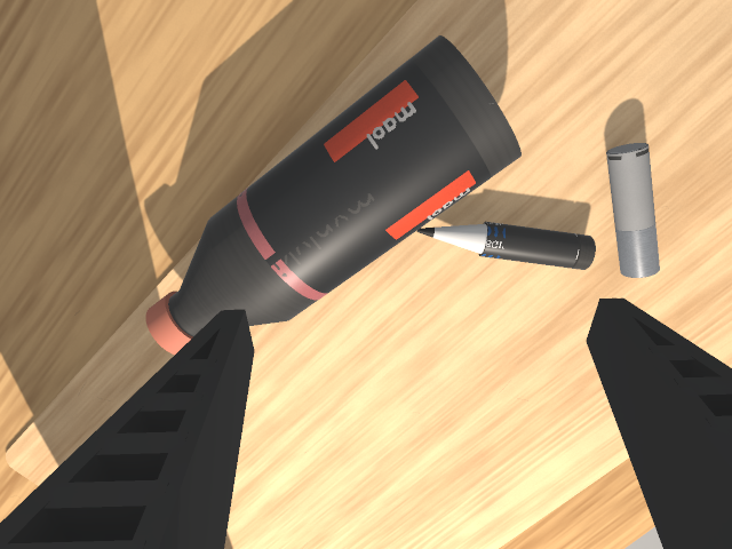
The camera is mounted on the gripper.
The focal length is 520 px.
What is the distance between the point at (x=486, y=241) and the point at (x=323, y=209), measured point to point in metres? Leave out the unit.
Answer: 0.09
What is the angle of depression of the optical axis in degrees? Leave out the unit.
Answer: 70
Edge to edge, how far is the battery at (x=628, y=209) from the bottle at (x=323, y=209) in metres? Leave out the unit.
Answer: 0.05
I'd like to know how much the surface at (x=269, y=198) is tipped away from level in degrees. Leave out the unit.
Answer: 47
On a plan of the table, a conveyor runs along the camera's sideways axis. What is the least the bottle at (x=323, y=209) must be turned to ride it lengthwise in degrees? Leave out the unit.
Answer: 37
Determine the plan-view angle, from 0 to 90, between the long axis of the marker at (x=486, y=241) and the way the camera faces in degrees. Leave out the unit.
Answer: 84
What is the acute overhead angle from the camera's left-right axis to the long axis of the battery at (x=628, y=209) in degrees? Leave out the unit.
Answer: 74
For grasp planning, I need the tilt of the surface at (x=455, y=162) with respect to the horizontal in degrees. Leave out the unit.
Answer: 21
